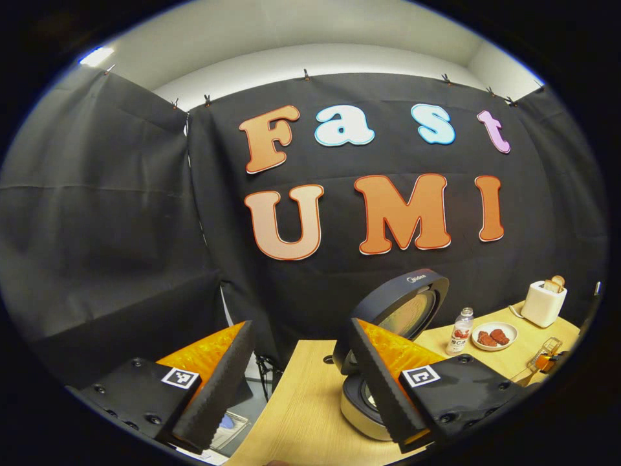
Operator: If I'm looking through this camera, how far away is the point at [244, 304] in mm? A rough figure will do.
Robot: 898
Operator: how far away is the point at [168, 215] from the camera in this shot
Report lengths in mm. A rough figure will do.
Robot: 653
Operator: How far are the point at [152, 296] and the point at [244, 304] from each other in mm? A rough figure will do.
Robot: 474
